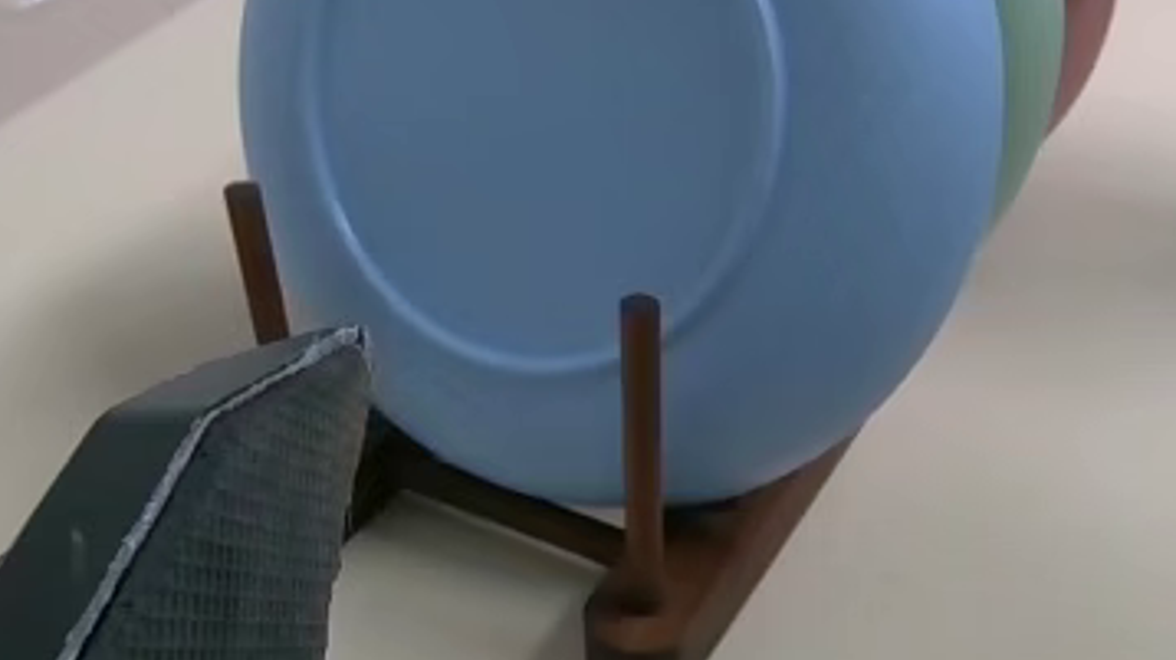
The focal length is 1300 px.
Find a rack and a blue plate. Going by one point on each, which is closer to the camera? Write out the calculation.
Rack: at (681, 566), depth ≈ 28.2 cm
Blue plate: at (622, 8), depth ≈ 24.8 cm
Comparison: 24.8 < 28.2
Answer: blue plate
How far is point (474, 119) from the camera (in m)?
0.26
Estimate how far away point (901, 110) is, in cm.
24.3
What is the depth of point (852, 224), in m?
0.25
